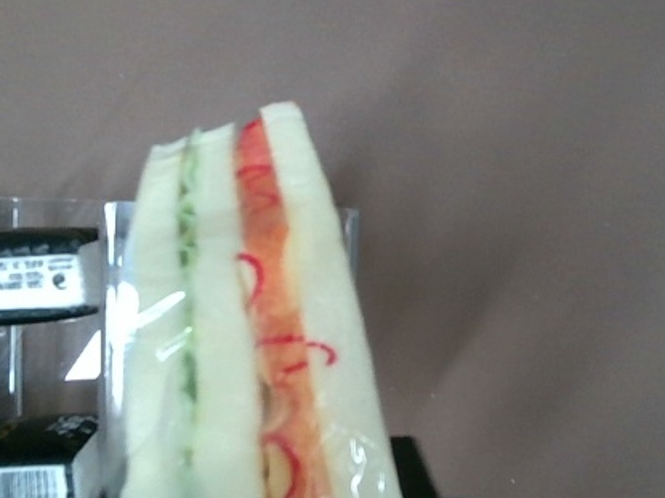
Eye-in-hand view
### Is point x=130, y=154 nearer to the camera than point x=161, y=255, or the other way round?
point x=161, y=255

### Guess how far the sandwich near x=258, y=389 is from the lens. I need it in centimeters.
11.9 cm

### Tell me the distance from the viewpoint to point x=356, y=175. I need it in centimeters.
33.6 cm

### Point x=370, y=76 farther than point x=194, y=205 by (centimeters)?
19.1 cm

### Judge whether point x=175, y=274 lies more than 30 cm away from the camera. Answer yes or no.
no

